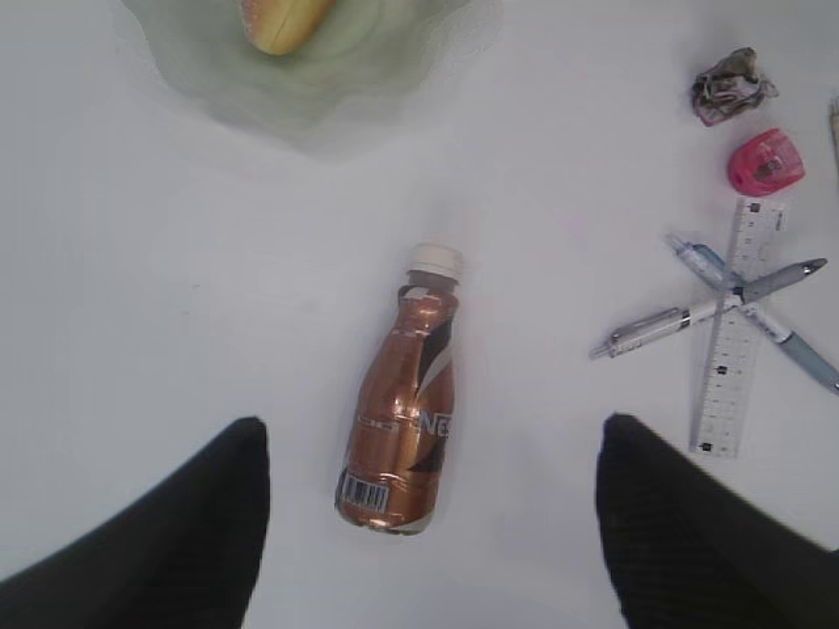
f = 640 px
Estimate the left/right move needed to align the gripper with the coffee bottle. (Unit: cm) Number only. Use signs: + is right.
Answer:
-1.5
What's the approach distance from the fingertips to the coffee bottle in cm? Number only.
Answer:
20.7
